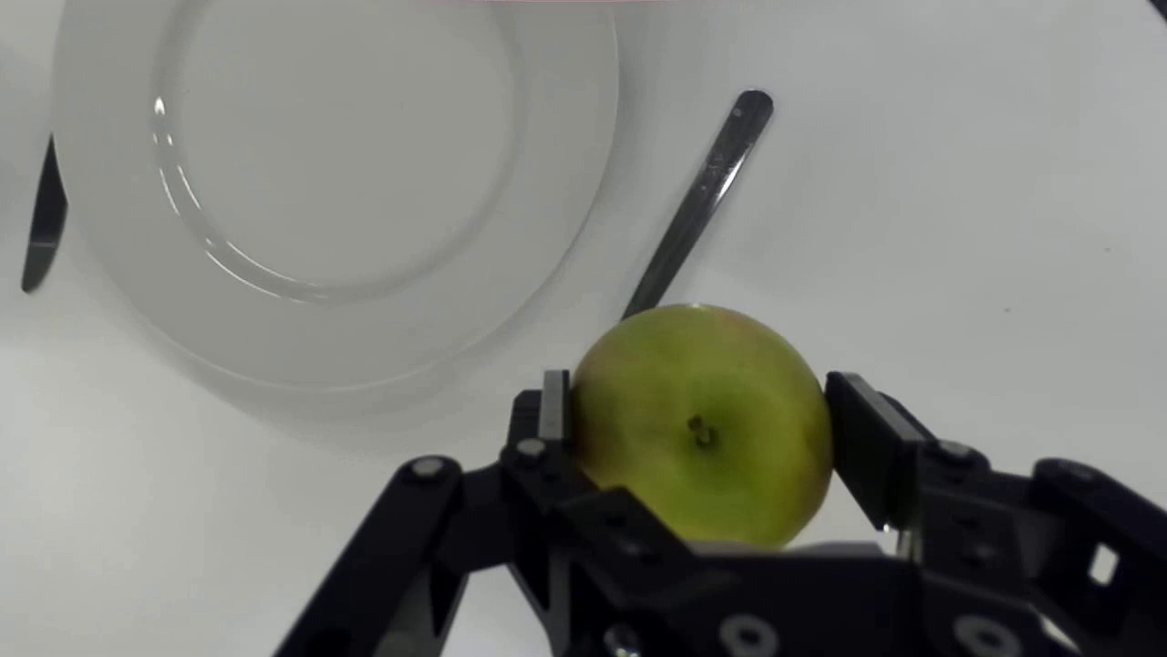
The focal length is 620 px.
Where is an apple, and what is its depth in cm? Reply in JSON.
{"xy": [698, 404], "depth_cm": 14.6}
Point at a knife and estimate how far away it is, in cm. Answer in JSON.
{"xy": [50, 208], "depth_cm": 31.3}
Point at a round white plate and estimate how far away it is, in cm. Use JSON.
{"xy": [334, 156], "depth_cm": 28.0}
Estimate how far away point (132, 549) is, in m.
0.31
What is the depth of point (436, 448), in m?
0.29
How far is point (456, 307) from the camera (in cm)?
26.4
